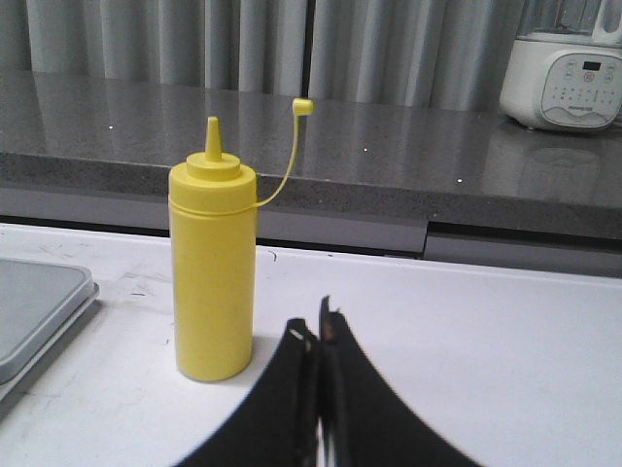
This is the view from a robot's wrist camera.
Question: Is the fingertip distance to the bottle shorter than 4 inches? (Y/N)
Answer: N

